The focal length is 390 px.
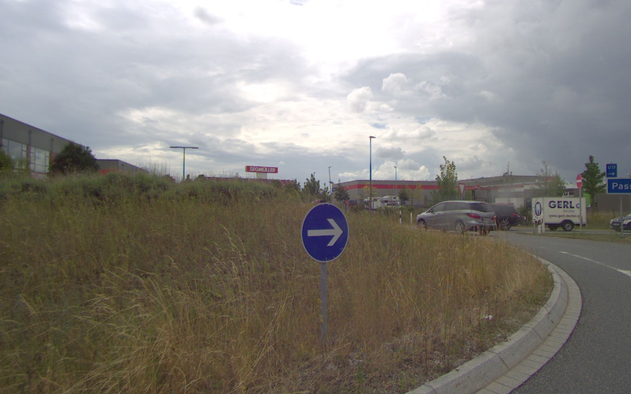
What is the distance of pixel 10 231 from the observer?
5442mm

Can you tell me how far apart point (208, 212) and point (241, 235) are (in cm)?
137

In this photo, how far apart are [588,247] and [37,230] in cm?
1413

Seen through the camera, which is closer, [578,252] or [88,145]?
[578,252]

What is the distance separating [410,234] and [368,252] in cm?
447

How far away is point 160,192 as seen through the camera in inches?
328

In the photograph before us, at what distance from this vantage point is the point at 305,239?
397 cm

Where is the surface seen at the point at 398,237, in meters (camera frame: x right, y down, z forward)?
(1.88, 0.87, 8.84)

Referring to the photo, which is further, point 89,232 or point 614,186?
point 614,186

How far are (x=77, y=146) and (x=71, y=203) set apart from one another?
55.9 metres

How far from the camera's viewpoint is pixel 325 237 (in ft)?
13.5

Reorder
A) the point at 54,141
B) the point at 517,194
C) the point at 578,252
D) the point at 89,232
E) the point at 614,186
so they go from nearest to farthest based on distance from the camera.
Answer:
the point at 89,232
the point at 578,252
the point at 614,186
the point at 54,141
the point at 517,194

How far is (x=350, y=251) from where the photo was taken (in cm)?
734

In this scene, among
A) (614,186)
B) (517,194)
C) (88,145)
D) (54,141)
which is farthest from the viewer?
(517,194)

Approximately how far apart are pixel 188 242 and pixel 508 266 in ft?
18.6

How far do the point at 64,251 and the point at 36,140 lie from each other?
2495 inches

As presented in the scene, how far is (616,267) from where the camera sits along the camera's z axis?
8349 millimetres

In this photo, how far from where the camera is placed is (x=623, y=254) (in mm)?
10474

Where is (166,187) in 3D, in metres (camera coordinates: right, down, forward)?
(-3.81, -0.24, 10.01)

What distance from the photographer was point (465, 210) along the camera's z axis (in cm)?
1807

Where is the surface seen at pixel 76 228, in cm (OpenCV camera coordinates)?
(-337, 43, 553)

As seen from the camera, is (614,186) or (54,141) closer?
(614,186)

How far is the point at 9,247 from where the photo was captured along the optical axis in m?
5.32
